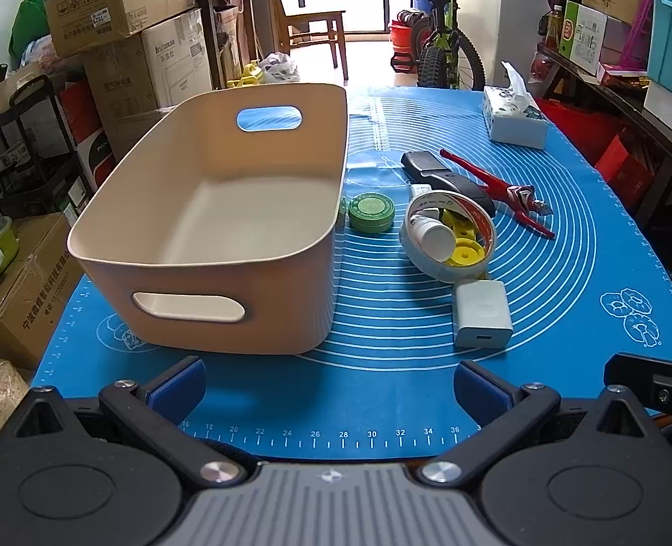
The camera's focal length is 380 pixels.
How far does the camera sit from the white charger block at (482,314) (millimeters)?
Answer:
Looks like 277 mm.
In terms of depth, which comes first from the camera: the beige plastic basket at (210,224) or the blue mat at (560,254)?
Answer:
That's the blue mat.
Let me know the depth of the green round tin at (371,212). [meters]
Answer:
The camera is 0.382 m from the green round tin at (371,212).
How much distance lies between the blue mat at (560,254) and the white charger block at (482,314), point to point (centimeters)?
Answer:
About 15.6 cm.
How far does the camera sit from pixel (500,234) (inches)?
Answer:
It's 14.9 in away.
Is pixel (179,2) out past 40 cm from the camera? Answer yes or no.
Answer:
Yes.
